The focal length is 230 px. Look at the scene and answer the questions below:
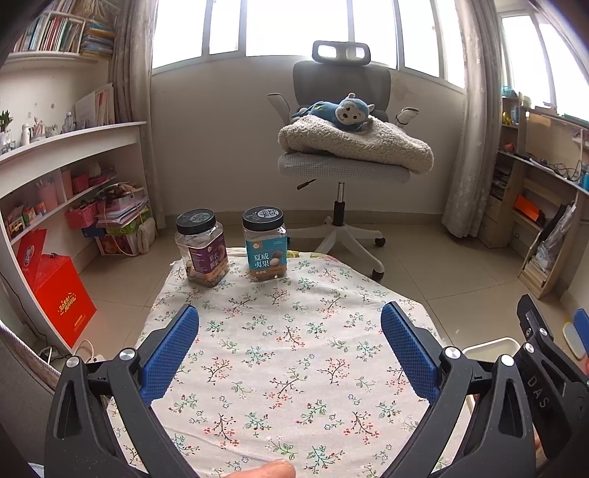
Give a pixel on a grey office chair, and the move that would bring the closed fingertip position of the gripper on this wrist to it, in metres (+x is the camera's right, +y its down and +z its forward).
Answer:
[341, 162], offset (0.169, -0.299, 0.566)

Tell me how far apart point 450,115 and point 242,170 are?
4.889 feet

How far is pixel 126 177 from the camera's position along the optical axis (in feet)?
3.678

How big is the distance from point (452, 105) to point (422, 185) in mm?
671

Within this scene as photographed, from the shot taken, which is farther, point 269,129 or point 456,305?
point 269,129

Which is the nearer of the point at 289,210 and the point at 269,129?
the point at 269,129

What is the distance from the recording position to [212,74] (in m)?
0.986

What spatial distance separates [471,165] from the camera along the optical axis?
1017mm

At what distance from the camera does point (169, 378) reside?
0.073 m

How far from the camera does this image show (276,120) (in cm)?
115.2

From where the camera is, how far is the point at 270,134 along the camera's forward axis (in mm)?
1190

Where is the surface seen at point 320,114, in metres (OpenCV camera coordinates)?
(0.114, -0.484, 0.751)

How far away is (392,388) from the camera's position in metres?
0.291

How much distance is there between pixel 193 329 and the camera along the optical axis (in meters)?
0.103

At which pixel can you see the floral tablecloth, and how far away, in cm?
(286, 330), 41.7 cm

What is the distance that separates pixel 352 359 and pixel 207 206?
129.4cm

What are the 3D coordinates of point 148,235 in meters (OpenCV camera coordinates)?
(-0.835, -0.050, 1.154)

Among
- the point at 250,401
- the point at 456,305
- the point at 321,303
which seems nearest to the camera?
the point at 250,401

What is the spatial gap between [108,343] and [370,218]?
1605 mm
